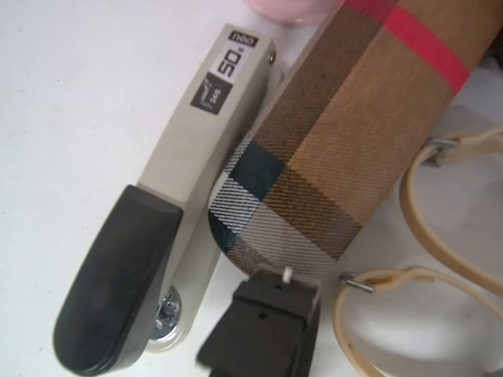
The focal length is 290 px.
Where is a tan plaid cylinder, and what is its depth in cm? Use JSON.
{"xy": [323, 155], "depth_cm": 11.2}
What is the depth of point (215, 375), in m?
0.079
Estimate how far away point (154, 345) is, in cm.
15.0
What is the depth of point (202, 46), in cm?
16.8
